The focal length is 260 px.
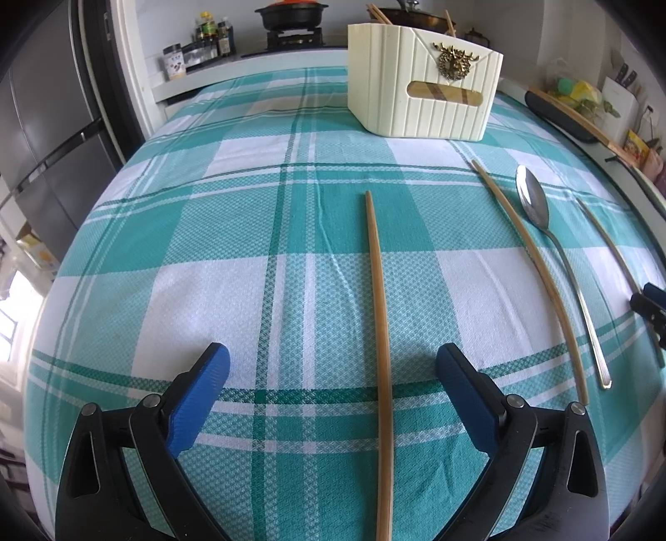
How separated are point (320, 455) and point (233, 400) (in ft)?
0.147

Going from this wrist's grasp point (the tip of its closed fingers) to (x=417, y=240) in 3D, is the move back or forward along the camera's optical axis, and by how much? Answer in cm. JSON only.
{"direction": "forward", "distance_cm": 2.2}

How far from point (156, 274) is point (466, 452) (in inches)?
7.88

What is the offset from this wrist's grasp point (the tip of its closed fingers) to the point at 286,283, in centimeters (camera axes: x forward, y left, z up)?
(0.5, 2.3, 3.1)

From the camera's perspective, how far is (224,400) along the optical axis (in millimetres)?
99

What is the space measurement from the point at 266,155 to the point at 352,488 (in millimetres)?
255

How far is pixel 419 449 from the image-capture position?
0.281ft

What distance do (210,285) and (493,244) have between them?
183 mm

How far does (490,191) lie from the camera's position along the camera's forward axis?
0.187m

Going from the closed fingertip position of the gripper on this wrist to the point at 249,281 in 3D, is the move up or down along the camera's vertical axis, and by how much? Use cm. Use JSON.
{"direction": "up", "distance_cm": 3.1}

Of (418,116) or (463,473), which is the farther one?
(418,116)

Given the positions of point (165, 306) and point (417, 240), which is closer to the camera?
point (165, 306)

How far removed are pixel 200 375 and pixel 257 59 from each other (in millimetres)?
695

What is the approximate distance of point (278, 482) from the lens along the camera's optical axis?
78 mm

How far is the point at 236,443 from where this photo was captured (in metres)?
0.088

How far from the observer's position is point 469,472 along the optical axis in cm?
7.5

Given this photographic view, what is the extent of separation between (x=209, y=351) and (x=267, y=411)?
1.41 inches

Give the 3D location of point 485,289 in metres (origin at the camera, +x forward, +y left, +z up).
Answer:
(0.131, -0.091, -0.008)

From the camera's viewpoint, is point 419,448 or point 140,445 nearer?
point 140,445

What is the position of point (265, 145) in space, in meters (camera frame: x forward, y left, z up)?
(0.231, 0.066, 0.131)

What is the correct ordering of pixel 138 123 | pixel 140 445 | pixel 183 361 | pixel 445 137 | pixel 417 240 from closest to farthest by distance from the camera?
pixel 140 445, pixel 183 361, pixel 417 240, pixel 445 137, pixel 138 123

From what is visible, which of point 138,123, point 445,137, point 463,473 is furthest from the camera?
point 138,123

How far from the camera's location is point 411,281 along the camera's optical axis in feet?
0.446

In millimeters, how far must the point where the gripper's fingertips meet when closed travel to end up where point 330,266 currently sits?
42

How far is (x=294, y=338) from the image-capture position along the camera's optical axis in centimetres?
11.7

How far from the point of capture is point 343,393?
0.103 m

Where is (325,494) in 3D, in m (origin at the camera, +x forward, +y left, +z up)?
(0.076, 0.002, -0.088)
